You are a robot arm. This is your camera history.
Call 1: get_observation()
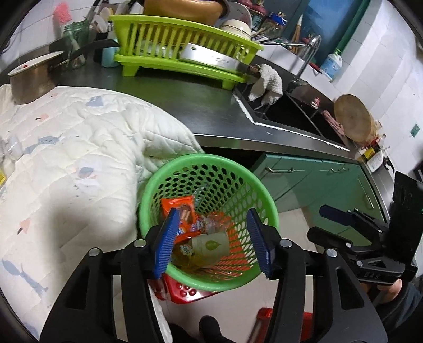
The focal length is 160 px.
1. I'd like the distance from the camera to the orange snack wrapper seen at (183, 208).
36.9 centimeters
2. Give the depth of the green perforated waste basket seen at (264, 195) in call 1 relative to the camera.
34.7 centimeters
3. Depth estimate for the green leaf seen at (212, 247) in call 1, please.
34.8 centimeters
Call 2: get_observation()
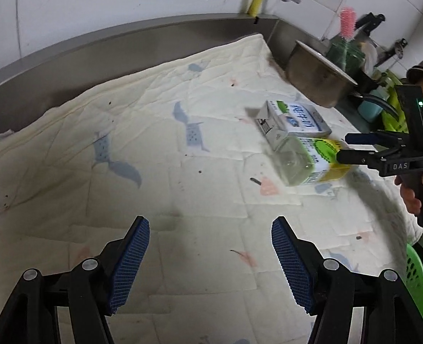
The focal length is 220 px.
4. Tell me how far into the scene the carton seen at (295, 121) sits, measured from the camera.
28.9 centimeters
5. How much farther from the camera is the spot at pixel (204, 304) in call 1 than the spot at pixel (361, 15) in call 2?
16.2 centimeters
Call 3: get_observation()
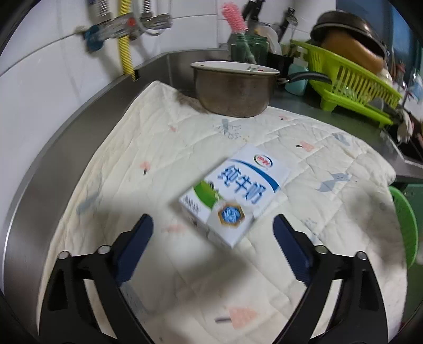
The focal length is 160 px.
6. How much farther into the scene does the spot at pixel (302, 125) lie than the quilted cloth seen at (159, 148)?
4.2 centimeters
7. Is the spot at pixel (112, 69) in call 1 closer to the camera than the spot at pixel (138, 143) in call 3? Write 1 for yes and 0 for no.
0
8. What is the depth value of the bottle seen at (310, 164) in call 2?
24.2 centimeters
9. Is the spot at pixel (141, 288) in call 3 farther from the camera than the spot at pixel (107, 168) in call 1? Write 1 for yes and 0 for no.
0
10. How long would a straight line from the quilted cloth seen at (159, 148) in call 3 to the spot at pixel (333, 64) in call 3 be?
45.4 centimeters
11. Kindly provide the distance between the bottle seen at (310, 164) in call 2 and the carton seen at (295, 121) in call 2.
7.8 centimeters
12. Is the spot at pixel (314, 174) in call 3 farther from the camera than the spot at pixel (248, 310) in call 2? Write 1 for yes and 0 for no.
1
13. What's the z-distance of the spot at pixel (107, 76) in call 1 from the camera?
31.9 centimeters
